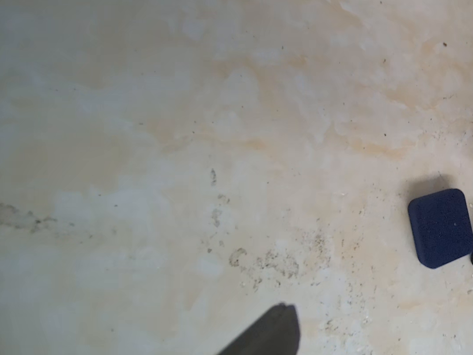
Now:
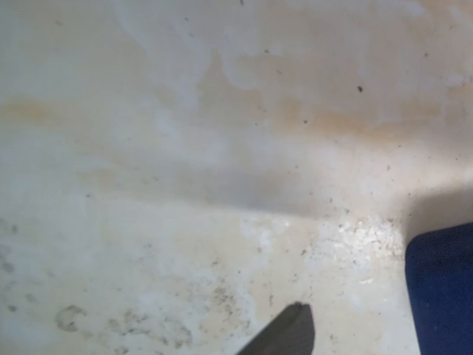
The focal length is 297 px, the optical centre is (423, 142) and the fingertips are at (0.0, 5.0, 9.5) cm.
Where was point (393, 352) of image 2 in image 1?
[404, 278]
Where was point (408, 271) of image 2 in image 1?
[410, 220]
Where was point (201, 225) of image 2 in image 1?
[314, 198]
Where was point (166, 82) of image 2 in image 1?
[312, 132]
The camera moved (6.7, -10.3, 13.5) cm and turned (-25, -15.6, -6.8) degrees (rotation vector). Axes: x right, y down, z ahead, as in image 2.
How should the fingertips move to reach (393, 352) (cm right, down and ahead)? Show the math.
Match in image 1: (404, 278)
Lens distortion: small
Without the rotation = (404, 278) rotated by (25, 15.6, 6.8) degrees = (477, 142)
Shift in y = 142 - 352 = -210 px
Pixels from centre = 142 - 142 = 0 px
Depth = (focal length · move down - pixels from centre · move ahead) / shift = (297 · (-10.3) - 0 · 13.5) / (-210) = (-3059.1 - 0) / (-210) = -3059.1 / (-210) = 14.6 cm
Right of the camera ≈ -1.5 cm
Down from the camera ≈ 9.6 cm
Offset = (right, down, depth) - fingertips = (-1.5, 9.6, 14.6) - (0.0, 5.0, 9.5) = (-1.5, 4.6, 5.1) cm
Would closing now pinch that exact spot? no
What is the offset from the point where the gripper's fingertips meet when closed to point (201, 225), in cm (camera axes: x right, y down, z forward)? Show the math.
Match in image 1: (314, 198)
Lens distortion: small
Without the rotation = (314, 198) rotated by (25, 15.6, 6.8) degrees = (401, 58)
Shift in x = 401 - 201 = 200 px
Pixels from centre = 401 - 423 = -22 px
Depth = (focal length · move right - pixels from centre · move ahead) / shift = (297 · 6.7 - (-22) · 13.5) / 200 = (1989.9 - (-297)) / 200 = 2286.9 / 200 = 11.4 cm
Right of the camera ≈ -8.6 cm
Down from the camera ≈ 3.0 cm
Offset = (right, down, depth) - fingertips = (-8.6, 3.0, 11.4) - (0.0, 5.0, 9.5) = (-8.6, -2.0, 1.9) cm
Would closing now pinch that exact spot? no
